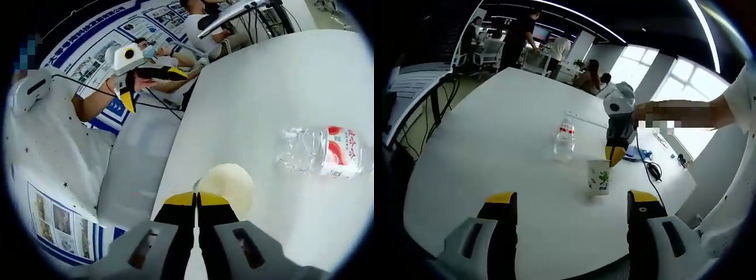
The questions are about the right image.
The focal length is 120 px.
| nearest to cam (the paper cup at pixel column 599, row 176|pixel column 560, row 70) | the paper cup at pixel column 599, row 176 |
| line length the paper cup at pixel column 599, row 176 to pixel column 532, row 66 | 257.3 cm |
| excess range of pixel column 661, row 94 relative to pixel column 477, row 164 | 204.8 cm |
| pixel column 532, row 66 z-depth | 210.6 cm |
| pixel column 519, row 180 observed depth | 23.4 cm |
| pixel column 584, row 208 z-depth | 25.0 cm |
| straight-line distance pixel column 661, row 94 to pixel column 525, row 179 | 325.5 cm |
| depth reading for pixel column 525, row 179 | 24.3 cm |
